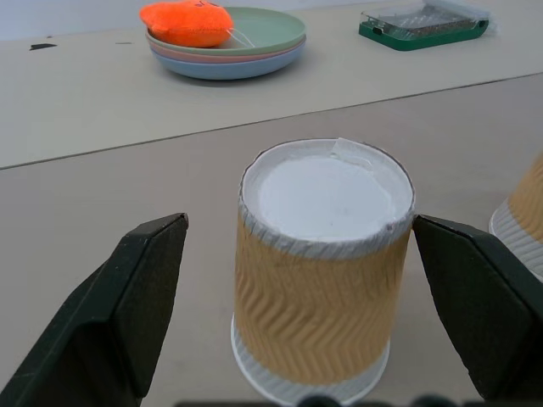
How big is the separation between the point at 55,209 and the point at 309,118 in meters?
0.215

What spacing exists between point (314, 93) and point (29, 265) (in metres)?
0.286

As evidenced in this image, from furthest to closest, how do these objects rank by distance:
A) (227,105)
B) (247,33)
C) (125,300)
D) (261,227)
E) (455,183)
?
(247,33), (227,105), (455,183), (261,227), (125,300)

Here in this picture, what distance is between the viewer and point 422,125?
0.296m

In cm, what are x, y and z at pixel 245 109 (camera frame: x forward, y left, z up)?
(32.4, 2.5, 8.9)

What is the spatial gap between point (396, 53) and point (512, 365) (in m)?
0.465

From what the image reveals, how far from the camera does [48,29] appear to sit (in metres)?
0.538

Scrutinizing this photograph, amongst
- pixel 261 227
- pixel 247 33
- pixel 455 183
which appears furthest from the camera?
pixel 247 33

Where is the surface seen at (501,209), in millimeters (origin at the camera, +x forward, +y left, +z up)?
(196, -135, -4)

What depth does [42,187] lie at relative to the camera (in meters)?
0.238

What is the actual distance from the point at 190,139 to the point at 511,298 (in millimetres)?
262

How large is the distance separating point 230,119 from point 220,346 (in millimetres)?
218

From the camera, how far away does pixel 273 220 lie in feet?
0.311

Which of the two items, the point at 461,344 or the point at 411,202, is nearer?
the point at 461,344

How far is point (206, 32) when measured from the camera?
0.385 metres

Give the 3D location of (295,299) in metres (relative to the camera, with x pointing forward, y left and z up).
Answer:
(0.099, -0.007, -0.028)

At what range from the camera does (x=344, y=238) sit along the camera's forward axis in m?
0.089

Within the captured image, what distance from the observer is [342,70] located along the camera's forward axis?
1.310 feet

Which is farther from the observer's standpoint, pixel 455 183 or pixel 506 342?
pixel 455 183

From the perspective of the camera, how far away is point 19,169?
25.7 cm

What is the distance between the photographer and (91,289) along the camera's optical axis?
0.063 metres

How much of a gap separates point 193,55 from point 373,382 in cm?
34.1

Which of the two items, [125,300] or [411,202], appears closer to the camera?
[125,300]
